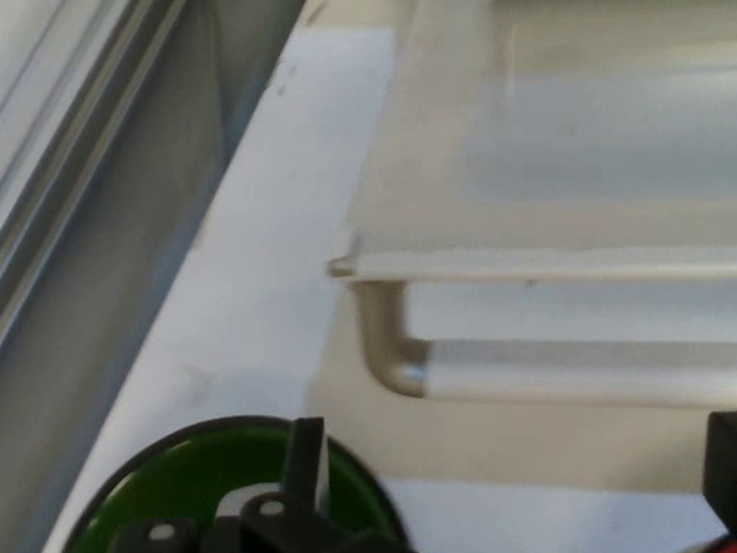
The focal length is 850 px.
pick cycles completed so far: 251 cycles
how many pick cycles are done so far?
251 cycles are done so far.
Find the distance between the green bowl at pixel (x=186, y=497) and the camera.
376 mm
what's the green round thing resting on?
the white surface
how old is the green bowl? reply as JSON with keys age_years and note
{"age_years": null, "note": "can't tell age from a photo"}
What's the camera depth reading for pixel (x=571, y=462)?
387 mm
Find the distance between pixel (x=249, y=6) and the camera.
767 mm
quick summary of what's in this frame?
A close, slightly blurry view of a white surface with a green bowl with a dark rim at the bottom, a pale boxy object with a bar handle, and black gripper fingers at the edge.
